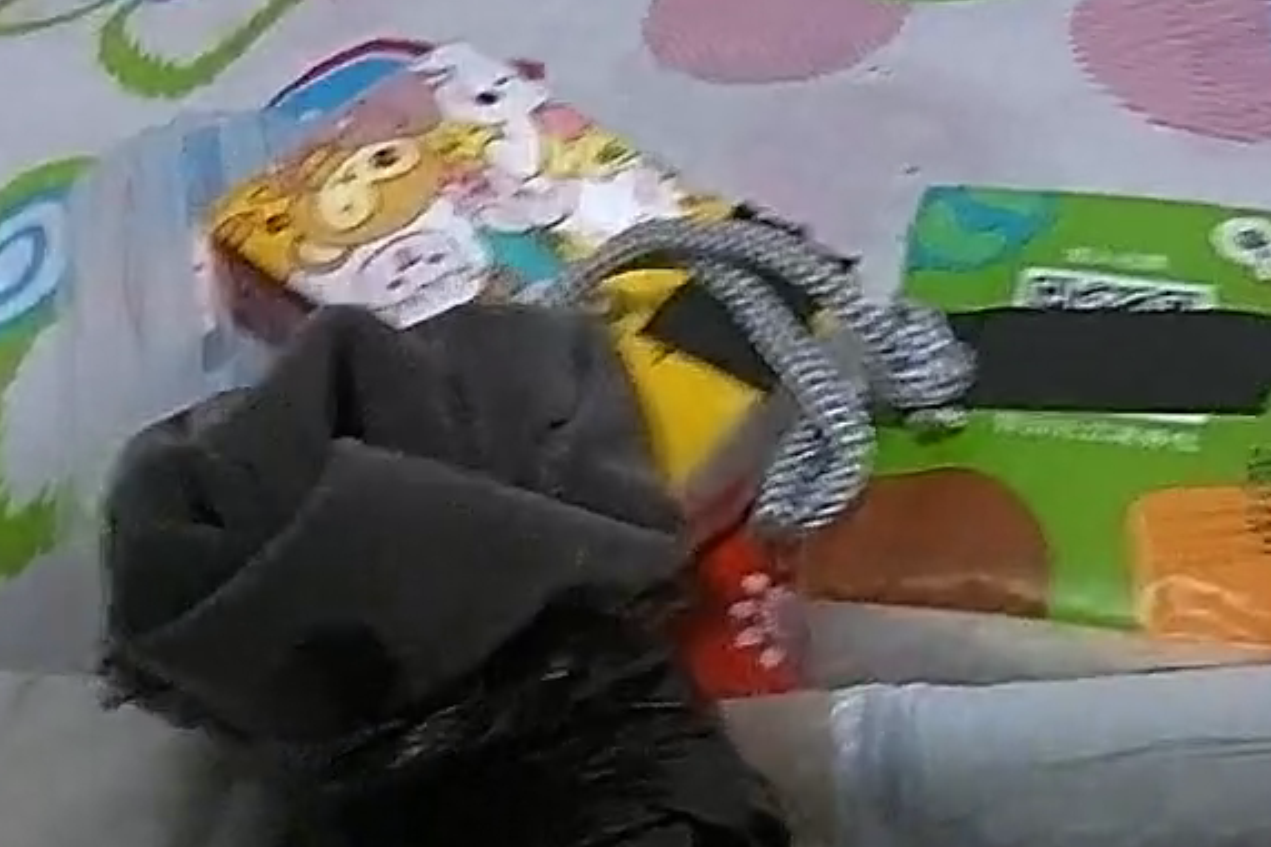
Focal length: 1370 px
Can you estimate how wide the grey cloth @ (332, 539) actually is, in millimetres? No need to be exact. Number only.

32

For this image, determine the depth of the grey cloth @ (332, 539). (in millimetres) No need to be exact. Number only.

107

